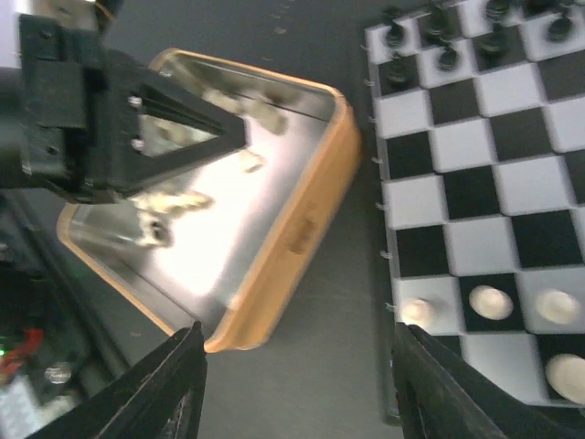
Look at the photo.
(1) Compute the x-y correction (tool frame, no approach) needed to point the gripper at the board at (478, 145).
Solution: Right by 11.1 cm and up by 1.8 cm.
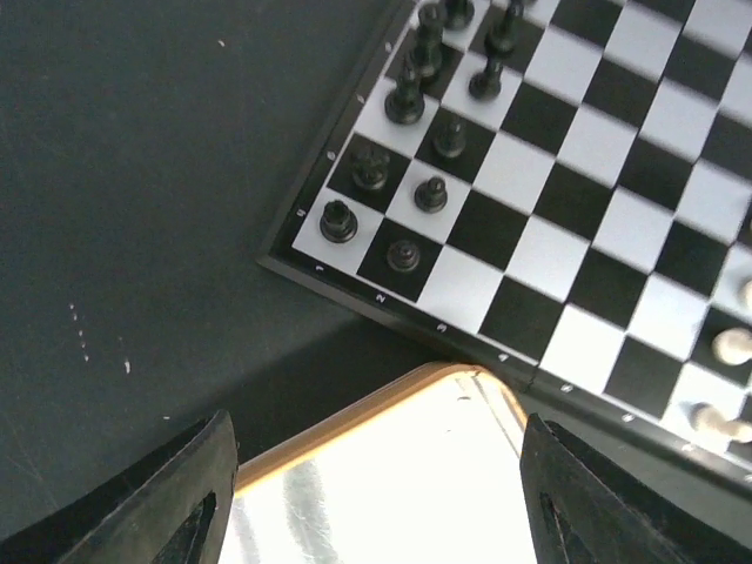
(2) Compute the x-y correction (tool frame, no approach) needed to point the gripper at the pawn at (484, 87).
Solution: Right by 4.9 cm and up by 6.2 cm.
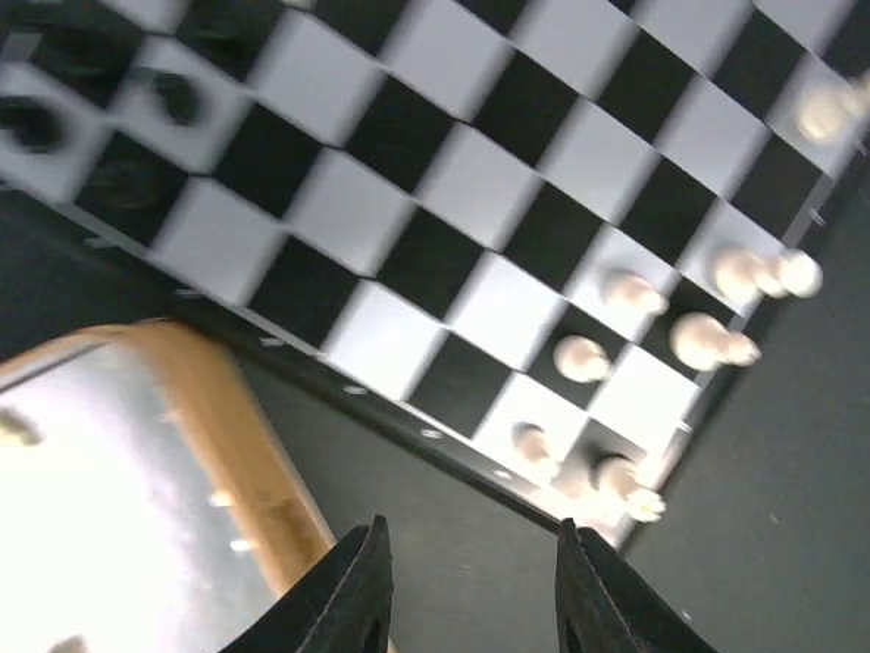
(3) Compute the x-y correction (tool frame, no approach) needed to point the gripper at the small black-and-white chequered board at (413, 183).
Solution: Left by 2.3 cm and up by 3.9 cm.
